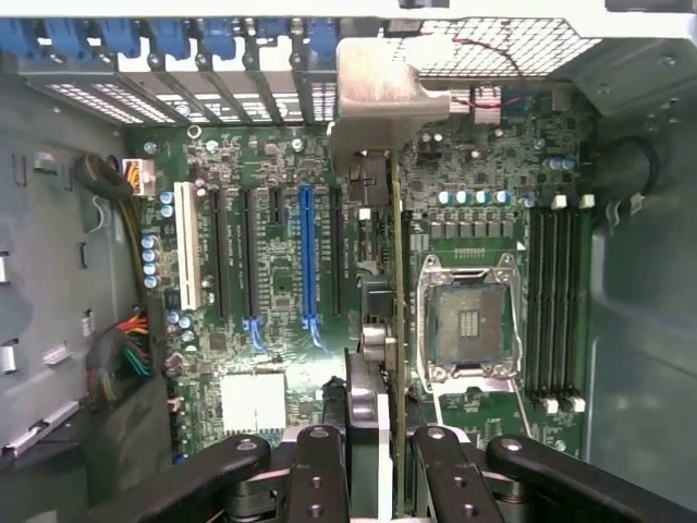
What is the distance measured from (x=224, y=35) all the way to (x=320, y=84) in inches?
1.96

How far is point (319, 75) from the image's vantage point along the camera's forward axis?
0.19 m

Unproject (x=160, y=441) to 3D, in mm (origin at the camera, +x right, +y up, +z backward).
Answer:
(-120, -112, -273)

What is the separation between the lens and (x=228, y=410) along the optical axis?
12.07 inches

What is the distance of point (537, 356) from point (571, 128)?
0.17 metres

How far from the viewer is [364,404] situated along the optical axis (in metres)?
0.12

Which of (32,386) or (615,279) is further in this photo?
(615,279)

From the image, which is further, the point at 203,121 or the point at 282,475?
the point at 203,121

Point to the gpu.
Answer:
(380,263)

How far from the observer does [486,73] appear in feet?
0.83

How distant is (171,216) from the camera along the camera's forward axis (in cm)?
29.2

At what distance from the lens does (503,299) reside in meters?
0.31

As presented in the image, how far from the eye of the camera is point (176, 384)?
1.011 ft

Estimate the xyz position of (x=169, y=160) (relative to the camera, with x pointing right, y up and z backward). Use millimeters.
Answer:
(-122, 72, -291)

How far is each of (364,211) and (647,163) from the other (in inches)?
6.83

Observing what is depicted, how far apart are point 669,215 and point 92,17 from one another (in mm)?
291

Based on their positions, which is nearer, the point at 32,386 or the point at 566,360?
the point at 32,386

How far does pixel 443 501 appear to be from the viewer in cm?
7.6

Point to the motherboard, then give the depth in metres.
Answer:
(282, 274), 0.303 metres
